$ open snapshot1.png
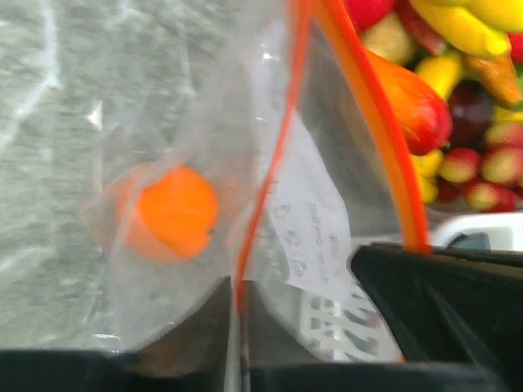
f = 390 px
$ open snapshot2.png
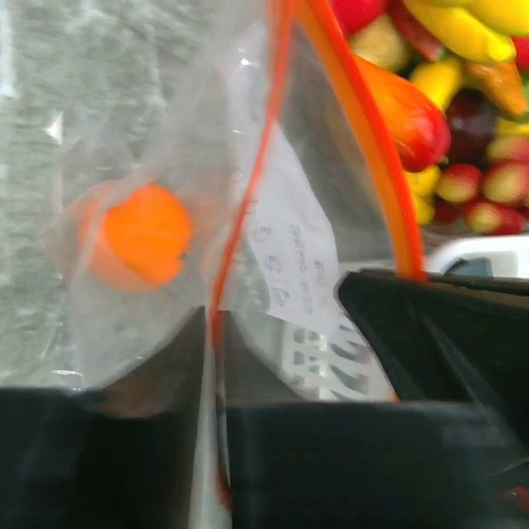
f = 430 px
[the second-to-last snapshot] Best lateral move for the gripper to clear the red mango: left.
